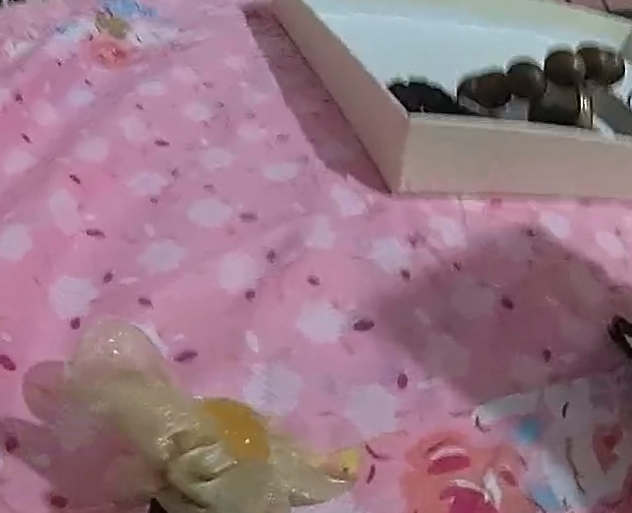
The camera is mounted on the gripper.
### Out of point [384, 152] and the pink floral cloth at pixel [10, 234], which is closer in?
the pink floral cloth at pixel [10, 234]

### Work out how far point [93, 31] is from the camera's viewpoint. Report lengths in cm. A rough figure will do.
31 centimeters

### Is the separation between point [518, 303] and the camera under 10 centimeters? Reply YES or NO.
NO

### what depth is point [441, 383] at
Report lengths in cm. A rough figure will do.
16 centimeters

